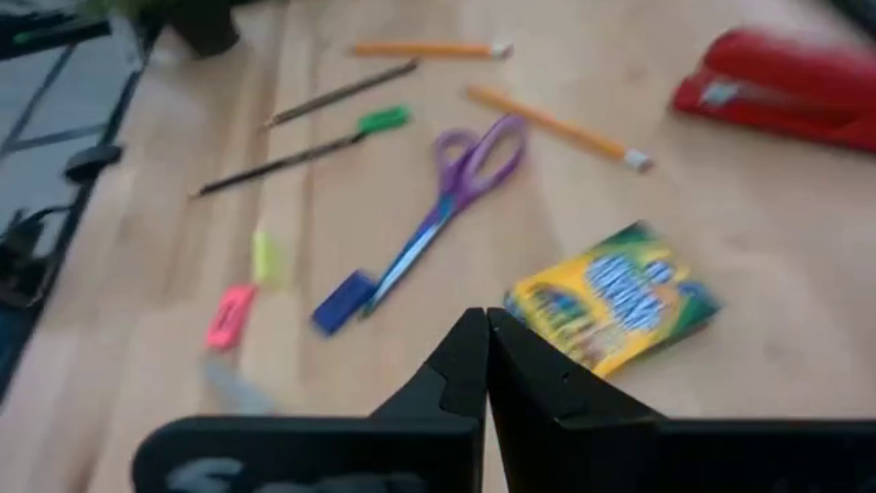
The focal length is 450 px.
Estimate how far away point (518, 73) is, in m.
0.425
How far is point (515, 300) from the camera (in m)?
0.271
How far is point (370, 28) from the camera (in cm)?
51.5
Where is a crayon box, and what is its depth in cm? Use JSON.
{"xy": [615, 300], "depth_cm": 26.1}
